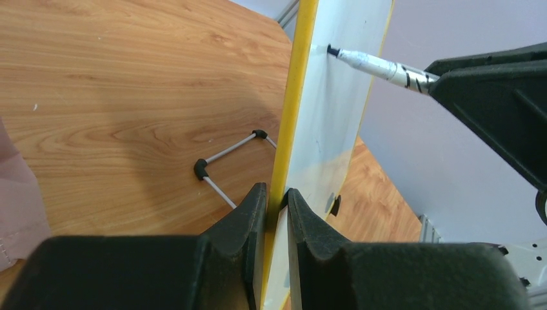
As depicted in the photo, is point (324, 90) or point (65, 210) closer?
point (324, 90)

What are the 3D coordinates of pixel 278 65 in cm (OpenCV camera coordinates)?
(0.0, -21.0, 63.2)

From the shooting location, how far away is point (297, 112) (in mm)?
114

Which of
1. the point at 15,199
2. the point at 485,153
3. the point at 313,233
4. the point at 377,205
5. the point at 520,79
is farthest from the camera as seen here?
the point at 485,153

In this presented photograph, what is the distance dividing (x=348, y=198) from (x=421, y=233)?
1.036ft

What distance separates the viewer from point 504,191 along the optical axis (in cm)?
68.3

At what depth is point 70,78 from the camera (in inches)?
9.90

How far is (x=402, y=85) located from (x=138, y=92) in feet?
0.883

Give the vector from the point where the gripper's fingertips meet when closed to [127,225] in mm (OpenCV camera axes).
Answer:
(-117, 34, 67)

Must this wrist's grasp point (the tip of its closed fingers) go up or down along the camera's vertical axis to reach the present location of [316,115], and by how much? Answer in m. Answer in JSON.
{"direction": "up", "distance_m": 0.040}

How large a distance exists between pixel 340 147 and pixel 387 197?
0.456 metres

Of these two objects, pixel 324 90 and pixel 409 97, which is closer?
pixel 324 90

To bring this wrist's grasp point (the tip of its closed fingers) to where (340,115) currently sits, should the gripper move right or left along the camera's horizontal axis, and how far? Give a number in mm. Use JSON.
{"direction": "right", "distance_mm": 47}

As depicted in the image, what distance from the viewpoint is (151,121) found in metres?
0.289

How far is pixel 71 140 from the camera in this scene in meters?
0.222

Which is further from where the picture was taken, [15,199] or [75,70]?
[75,70]

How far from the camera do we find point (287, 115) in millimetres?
114

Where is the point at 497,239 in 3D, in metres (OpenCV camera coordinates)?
(0.566, 0.211, 0.710)

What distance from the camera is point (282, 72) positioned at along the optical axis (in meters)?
0.630

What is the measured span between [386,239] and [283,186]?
0.471 metres

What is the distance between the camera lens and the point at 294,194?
126mm

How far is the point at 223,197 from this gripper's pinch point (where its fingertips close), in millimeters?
163

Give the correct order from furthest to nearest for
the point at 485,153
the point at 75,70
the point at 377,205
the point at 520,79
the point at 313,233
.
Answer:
the point at 485,153 > the point at 377,205 > the point at 75,70 > the point at 520,79 > the point at 313,233

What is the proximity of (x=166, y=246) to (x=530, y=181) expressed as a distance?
0.180 meters

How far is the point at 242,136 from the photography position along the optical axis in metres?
0.388

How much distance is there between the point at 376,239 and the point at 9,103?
51.0 centimetres

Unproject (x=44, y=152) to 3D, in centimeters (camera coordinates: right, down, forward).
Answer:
(-17.3, -0.4, 20.3)
